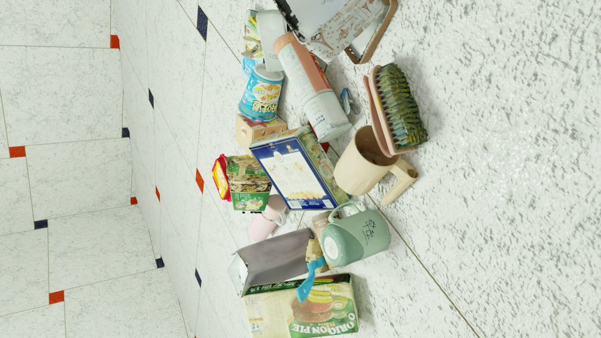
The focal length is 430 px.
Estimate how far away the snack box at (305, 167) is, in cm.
90.5
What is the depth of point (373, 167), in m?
0.70
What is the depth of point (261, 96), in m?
0.96
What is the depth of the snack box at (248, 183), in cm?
107.7
